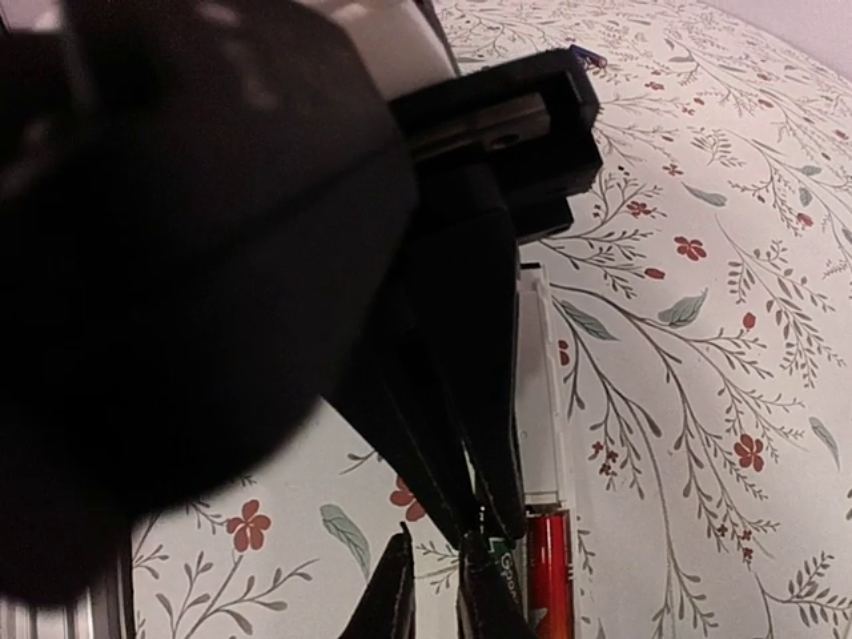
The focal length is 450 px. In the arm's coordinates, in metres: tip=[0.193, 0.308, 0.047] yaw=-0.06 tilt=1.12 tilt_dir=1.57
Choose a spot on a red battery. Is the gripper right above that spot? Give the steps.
Red battery: pixel (549, 549)
Where the gripper would land: (452, 570)
Gap right in the image ≈ 0.029 m
Gap up in the image ≈ 0.002 m
Image right, in the arm's axes = (cos(yaw), sin(yaw)) = (cos(-0.06), sin(-0.06)) = (0.998, -0.060)
Image up, in the arm's axes = (-sin(yaw), cos(yaw)) = (0.060, 0.998)
Move = gap right · image right + gap up · image up = 0.029 · (0.998, -0.060) + 0.002 · (0.060, 0.998) = (0.029, 0.000) m
New position = tip + move = (0.193, 0.308) + (0.029, 0.000) = (0.222, 0.308) m
Distance to move = √(0.029² + 0.000²) = 0.029 m
Lined up (within 0.02 m)? 0.029 ≥ 0.02, so no
